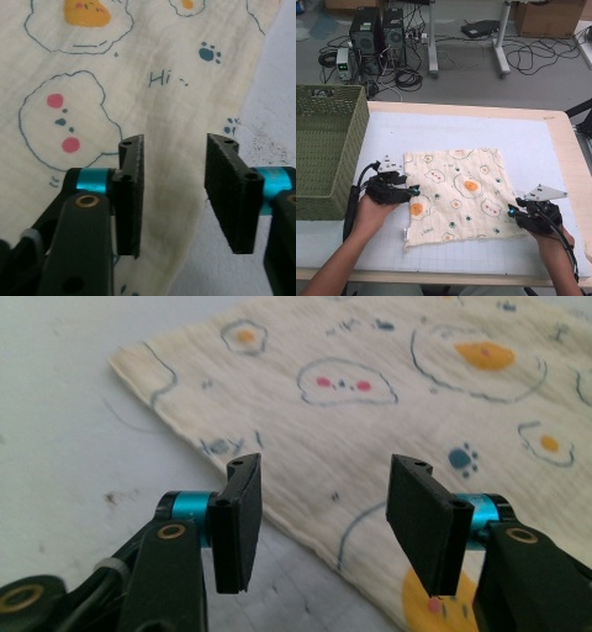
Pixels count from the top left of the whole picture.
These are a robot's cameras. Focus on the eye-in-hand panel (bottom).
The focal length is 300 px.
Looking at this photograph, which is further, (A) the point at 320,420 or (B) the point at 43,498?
(A) the point at 320,420

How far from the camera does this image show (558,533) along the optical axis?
0.140 metres

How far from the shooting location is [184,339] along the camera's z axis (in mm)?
179

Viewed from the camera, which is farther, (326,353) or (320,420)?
(326,353)

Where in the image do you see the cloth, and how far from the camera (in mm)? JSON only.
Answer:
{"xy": [362, 401], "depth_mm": 171}

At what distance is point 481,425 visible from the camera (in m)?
0.173

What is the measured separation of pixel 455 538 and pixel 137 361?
0.173 m

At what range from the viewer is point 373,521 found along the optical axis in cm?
13.3

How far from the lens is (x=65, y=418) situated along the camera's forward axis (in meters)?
0.141

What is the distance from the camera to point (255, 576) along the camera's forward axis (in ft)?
0.379

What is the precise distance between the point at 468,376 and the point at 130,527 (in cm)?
20.9

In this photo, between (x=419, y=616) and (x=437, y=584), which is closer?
(x=437, y=584)

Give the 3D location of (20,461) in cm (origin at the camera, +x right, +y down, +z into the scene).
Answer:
(-11.7, -0.1, 12.7)

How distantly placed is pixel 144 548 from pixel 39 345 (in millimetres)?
169

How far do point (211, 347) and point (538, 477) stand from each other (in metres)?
0.194

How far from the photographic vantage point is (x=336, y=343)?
7.66 inches

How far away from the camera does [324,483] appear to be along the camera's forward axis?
0.461 ft

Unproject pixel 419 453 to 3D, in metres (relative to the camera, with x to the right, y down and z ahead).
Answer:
(0.064, -0.005, 0.156)
